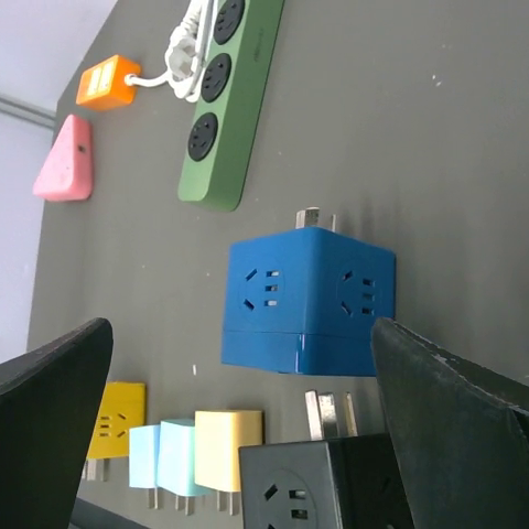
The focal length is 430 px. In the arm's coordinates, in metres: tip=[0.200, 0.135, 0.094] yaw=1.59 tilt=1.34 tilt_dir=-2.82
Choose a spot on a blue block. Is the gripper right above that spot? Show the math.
Blue block: at (310, 289)
Where the gripper would land: (298, 335)
Offset right in the picture ≈ 0.006 m
Offset up in the picture ≈ 0.017 m
Picture right, in the arm's axes = (cos(yaw), sin(yaw)) = (cos(1.59), sin(1.59)) = (-0.019, 1.000)
Picture up, in the arm's axes = (-sin(yaw), cos(yaw)) = (-1.000, -0.019)
Move = offset right · picture right + offset up · picture up = 0.006 · (-0.019, 1.000) + 0.017 · (-1.000, -0.019) = (-0.017, 0.006) m
New position = tip + move = (0.200, 0.135) + (-0.017, 0.006) = (0.183, 0.141) m
Length of the move = √((-0.017)² + 0.006²) = 0.018 m
Lined up (within 0.02 m)? 0.018 < 0.02, so yes
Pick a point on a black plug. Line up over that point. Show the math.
Black plug: at (330, 482)
Where the gripper would land: (298, 335)
Offset right in the picture ≈ 0.011 m
Offset up in the picture ≈ -0.051 m
Picture right, in the arm's axes = (cos(yaw), sin(yaw)) = (cos(1.59), sin(1.59)) = (-0.019, 1.000)
Picture up, in the arm's axes = (-sin(yaw), cos(yaw)) = (-1.000, -0.019)
Move = offset right · picture right + offset up · picture up = 0.011 · (-0.019, 1.000) + (-0.051) · (-1.000, -0.019) = (0.051, 0.012) m
New position = tip + move = (0.200, 0.135) + (0.051, 0.012) = (0.251, 0.147) m
Length of the move = √(0.051² + 0.012²) = 0.052 m
Already lined up (within 0.02 m)? 0.052 ≥ 0.02, so no
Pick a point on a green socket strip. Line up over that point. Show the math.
Green socket strip: at (222, 138)
Where the gripper would land: (298, 335)
Offset right in the picture ≈ -0.096 m
Offset up in the picture ≈ 0.152 m
Picture right, in the arm's axes = (cos(yaw), sin(yaw)) = (cos(1.59), sin(1.59)) = (-0.019, 1.000)
Picture up, in the arm's axes = (-sin(yaw), cos(yaw)) = (-1.000, -0.019)
Move = offset right · picture right + offset up · picture up = -0.096 · (-0.019, 1.000) + 0.152 · (-1.000, -0.019) = (-0.150, -0.099) m
New position = tip + move = (0.200, 0.135) + (-0.150, -0.099) = (0.050, 0.036) m
Length of the move = √((-0.150)² + (-0.099)²) = 0.180 m
Already lined up (within 0.02 m)? 0.180 ≥ 0.02, so no
